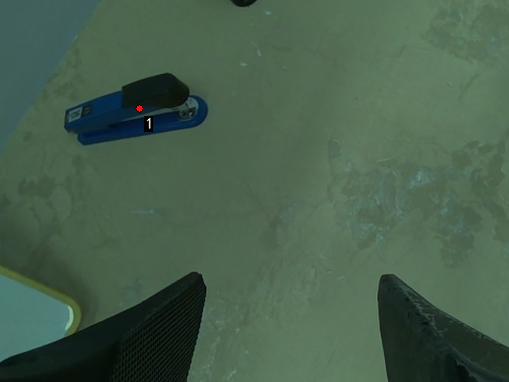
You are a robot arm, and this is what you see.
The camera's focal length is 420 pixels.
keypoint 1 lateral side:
left
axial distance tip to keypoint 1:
0.28 metres
